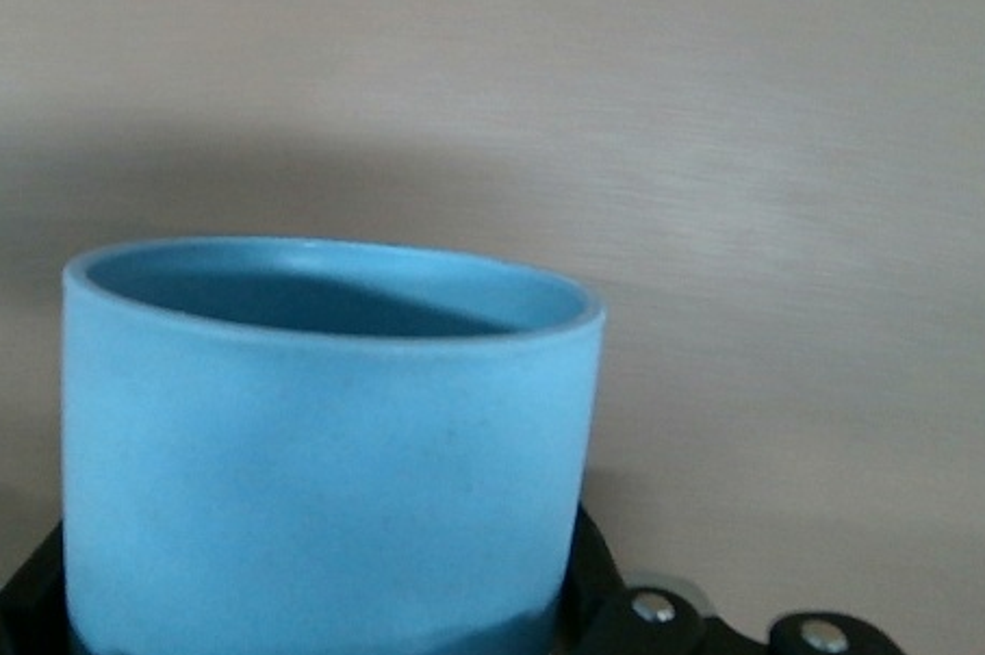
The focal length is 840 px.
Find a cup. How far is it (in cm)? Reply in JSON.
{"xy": [324, 439], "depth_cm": 8.6}
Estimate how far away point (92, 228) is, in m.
0.161
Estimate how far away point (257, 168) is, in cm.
16.0
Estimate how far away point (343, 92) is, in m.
0.159
